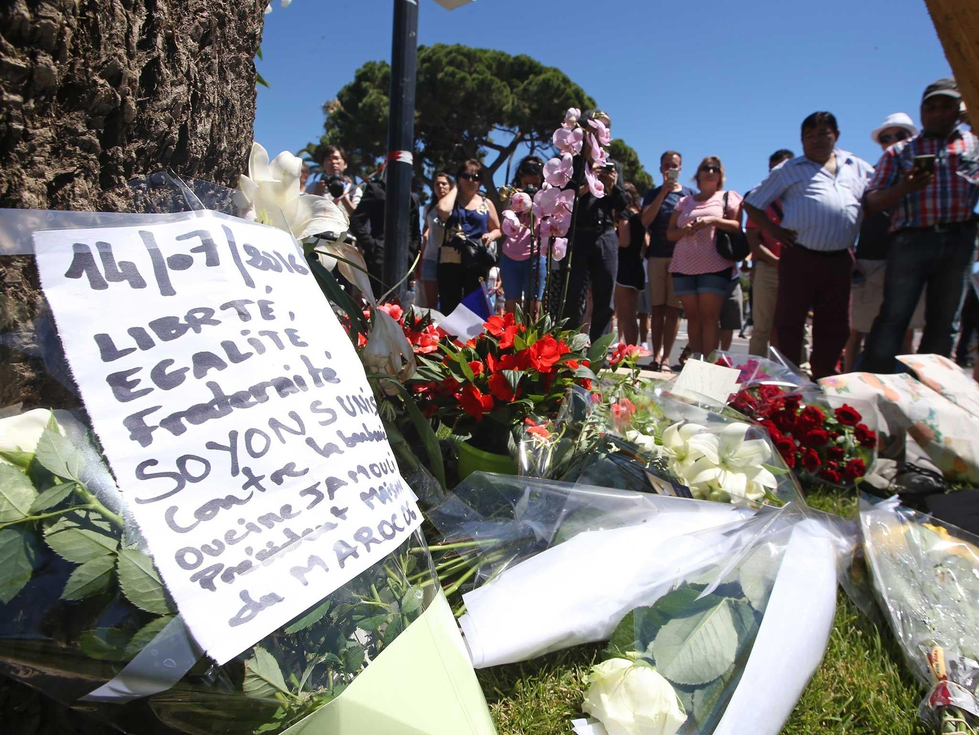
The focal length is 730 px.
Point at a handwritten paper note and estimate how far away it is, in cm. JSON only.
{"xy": [226, 416], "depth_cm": 50.2}
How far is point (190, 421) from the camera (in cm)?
49.4
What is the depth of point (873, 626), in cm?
74.6
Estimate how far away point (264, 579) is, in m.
0.486
